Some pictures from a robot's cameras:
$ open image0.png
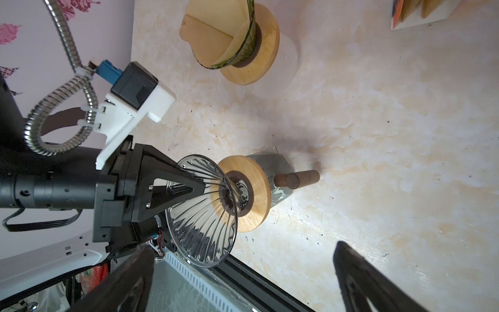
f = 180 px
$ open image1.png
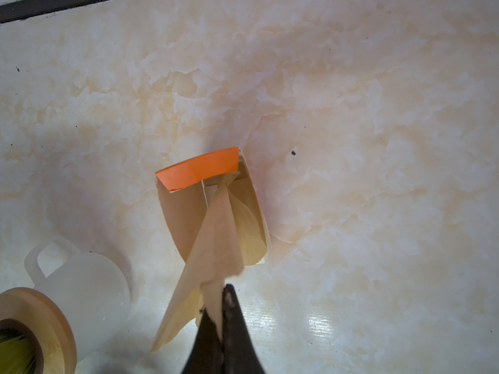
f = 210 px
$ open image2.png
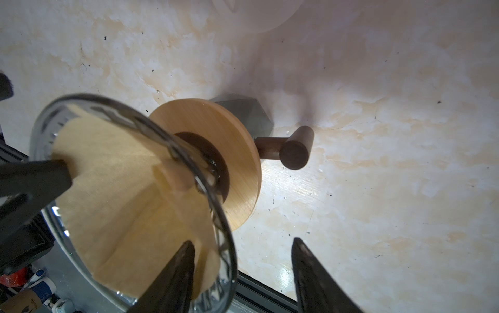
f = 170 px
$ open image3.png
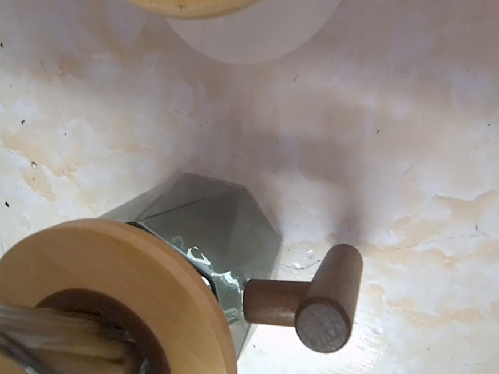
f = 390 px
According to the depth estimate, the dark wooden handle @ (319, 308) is 0.126 meters from the camera.
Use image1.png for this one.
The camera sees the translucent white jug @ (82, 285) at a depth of 0.200 meters.
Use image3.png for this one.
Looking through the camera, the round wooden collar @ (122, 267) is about 0.124 meters away.
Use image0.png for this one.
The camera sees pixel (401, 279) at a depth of 0.254 meters.
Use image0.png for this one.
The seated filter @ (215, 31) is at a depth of 0.234 meters.
